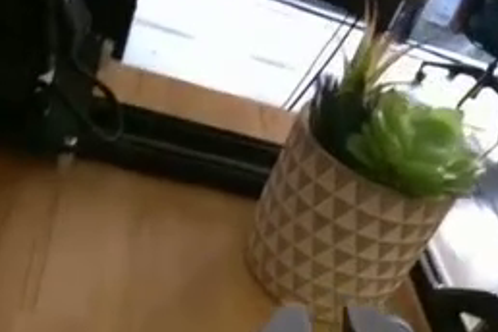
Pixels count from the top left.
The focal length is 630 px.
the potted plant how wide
0.119 m
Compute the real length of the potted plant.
0.167 m
